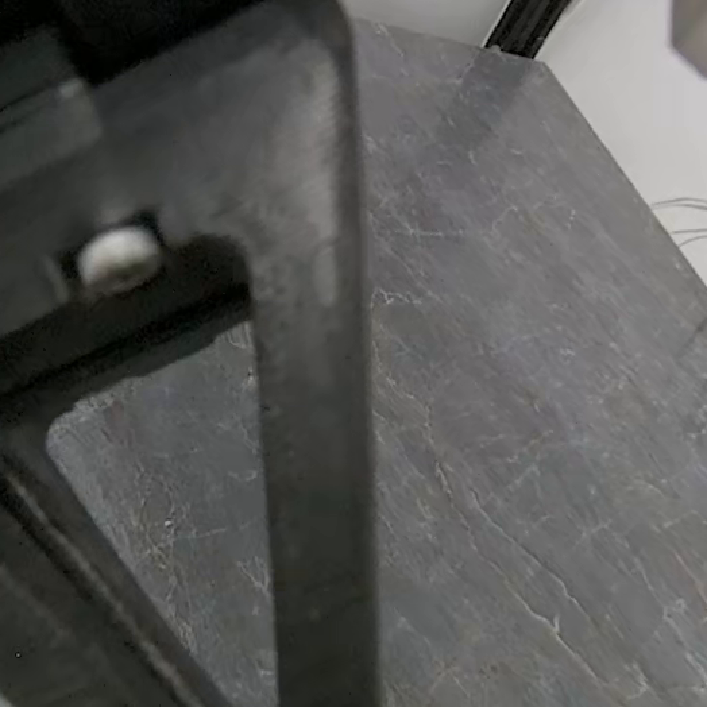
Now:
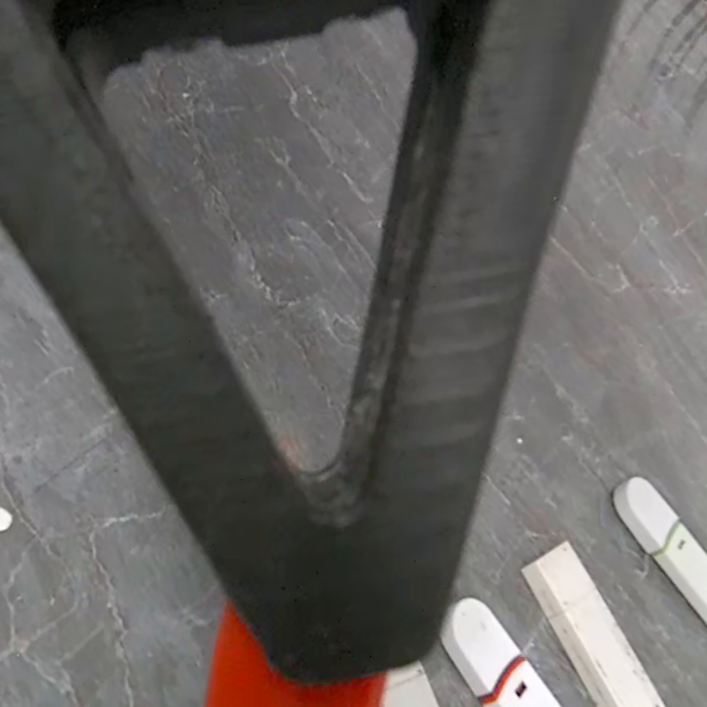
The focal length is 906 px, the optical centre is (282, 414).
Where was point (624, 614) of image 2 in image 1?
out of view
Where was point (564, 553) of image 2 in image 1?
out of view
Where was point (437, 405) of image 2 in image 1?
moved
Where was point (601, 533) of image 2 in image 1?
out of view
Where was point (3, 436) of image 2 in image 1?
out of view
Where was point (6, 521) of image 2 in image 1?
out of view
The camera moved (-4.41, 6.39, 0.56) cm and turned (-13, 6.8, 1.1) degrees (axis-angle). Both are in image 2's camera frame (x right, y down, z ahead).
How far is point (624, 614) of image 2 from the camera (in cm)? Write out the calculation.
In image 1: out of view, so can't triangulate
Depth ≈ 29.1 cm
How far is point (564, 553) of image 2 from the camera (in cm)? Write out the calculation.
In image 1: out of view, so can't triangulate
Depth ≈ 28.1 cm
